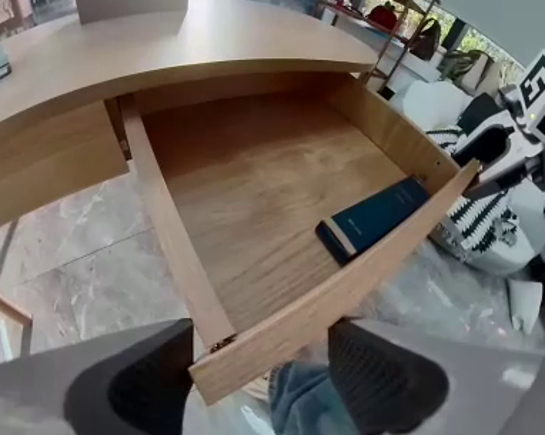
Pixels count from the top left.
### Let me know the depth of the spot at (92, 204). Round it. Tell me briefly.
Around 51cm.

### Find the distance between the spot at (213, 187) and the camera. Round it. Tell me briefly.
Approximately 20cm.

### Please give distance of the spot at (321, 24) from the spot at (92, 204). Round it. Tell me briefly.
Roughly 76cm.

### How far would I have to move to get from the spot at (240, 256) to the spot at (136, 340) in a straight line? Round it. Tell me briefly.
Just about 11cm.

